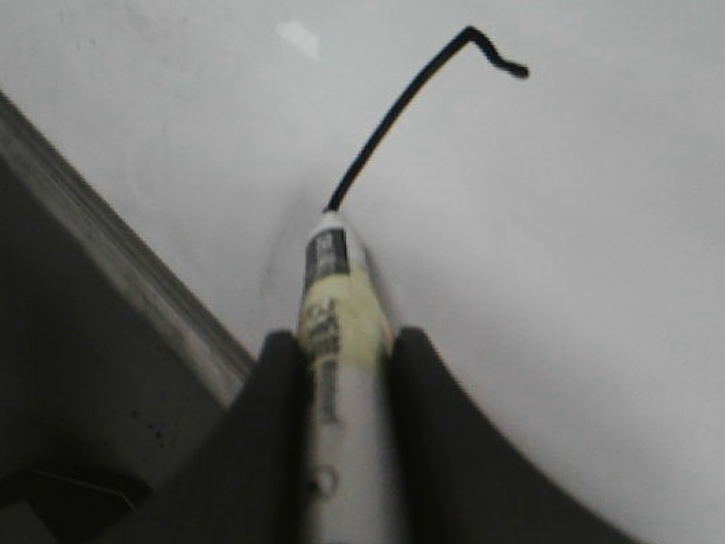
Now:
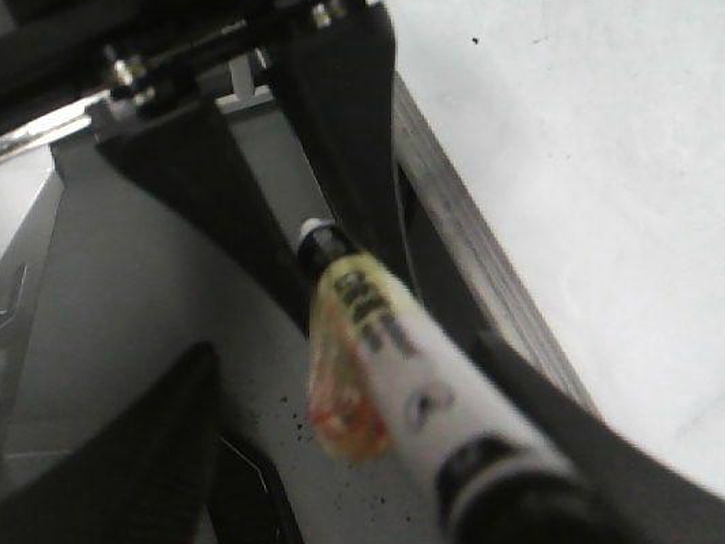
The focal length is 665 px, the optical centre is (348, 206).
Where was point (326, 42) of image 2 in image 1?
moved
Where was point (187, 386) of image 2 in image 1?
on the gripper
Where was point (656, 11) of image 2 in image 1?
out of view
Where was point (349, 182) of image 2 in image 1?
moved
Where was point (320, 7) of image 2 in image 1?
moved
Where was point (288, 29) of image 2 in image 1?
moved
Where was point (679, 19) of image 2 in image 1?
out of view
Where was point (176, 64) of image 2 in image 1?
moved
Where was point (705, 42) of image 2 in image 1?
out of view
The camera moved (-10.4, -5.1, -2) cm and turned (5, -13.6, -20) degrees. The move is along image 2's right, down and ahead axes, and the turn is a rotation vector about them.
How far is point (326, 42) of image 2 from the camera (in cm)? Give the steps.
In image 1: it moved, so can't triangulate
Depth by eye ≈ 13.1 cm
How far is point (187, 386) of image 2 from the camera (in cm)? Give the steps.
In image 1: it moves with the camera, so can't triangulate
Depth by eye ≈ 9.4 cm
